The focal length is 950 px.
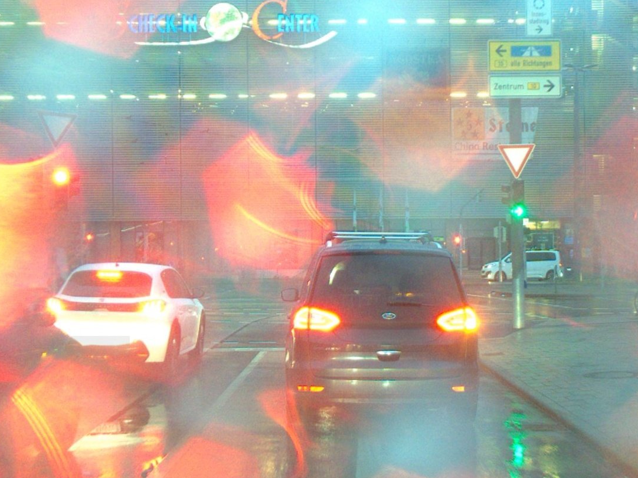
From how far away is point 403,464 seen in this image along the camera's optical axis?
26.5 feet

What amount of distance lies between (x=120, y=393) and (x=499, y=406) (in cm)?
575

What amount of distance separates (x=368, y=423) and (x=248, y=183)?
68.8 metres

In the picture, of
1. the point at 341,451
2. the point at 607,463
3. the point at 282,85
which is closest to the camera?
the point at 607,463

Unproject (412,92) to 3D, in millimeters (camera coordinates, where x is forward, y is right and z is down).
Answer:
(21389, 2094, -3134)

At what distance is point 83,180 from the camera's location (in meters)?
20.7

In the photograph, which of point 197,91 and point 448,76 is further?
point 197,91

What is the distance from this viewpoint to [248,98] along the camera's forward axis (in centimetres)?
7658

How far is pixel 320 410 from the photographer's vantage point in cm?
818

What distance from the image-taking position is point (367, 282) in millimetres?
8246

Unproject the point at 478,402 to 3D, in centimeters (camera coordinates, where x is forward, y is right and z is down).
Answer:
(814, 138, 135)

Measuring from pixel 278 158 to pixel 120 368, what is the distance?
2545 inches

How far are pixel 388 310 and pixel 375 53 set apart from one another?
45.8 ft

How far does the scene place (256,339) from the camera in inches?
323

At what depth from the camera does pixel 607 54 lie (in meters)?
20.7

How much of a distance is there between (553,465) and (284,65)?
70.4 m

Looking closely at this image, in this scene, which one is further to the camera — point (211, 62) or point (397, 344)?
point (211, 62)

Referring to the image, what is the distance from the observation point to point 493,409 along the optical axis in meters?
8.14

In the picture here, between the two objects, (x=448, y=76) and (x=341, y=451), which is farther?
(x=448, y=76)

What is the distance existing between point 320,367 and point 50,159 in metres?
13.8

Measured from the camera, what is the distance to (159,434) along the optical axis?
1216 cm

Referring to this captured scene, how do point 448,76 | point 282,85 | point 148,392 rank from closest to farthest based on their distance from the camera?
point 148,392 → point 448,76 → point 282,85

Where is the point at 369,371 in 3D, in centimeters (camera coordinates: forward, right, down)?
(814, 43, 108)
